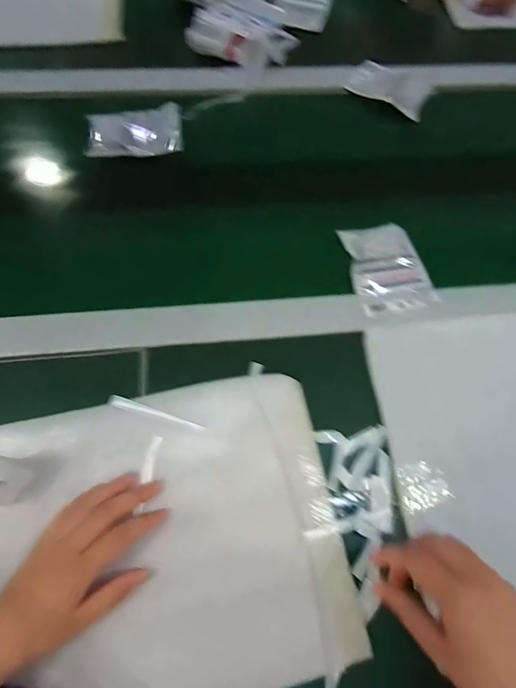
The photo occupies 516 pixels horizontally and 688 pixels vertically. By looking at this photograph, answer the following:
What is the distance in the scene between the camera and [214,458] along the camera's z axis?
41.5 centimetres

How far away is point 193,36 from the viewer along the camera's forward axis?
2.111ft

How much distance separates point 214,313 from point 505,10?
86.2 cm

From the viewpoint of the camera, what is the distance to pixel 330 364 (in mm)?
494

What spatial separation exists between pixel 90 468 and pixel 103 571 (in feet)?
0.303

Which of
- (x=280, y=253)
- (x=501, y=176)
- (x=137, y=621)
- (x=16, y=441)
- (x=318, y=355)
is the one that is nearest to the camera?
(x=137, y=621)

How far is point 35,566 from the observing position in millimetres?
346

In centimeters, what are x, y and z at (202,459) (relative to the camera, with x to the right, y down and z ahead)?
(-5.6, 11.6, 41.3)

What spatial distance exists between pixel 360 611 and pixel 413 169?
0.744 m

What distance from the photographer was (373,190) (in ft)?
2.660

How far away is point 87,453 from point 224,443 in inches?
5.34

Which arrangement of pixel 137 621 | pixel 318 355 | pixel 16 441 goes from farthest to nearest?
1. pixel 318 355
2. pixel 16 441
3. pixel 137 621

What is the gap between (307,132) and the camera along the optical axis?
2.509 ft

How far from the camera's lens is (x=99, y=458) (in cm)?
40.5

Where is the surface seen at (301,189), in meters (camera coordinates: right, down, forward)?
(0.065, -0.231, 0.582)

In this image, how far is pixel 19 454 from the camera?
401 millimetres

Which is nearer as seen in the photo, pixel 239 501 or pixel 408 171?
pixel 239 501

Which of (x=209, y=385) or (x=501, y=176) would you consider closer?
(x=209, y=385)

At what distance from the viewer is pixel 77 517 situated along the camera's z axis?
0.368m

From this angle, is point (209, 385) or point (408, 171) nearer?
point (209, 385)

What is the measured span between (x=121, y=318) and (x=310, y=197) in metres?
0.323

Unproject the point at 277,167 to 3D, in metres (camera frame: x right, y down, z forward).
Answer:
(0.029, -0.260, 0.576)

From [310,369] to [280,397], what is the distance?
7.5cm
